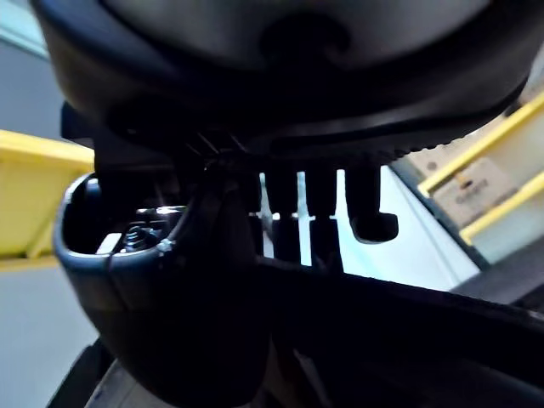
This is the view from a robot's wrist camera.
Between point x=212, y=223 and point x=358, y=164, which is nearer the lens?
Point x=212, y=223
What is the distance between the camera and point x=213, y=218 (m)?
0.063m
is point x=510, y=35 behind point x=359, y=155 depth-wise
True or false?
False
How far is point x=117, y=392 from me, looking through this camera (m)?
0.078m
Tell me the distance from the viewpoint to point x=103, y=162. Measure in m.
0.068m
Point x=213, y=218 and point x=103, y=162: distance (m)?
0.034m
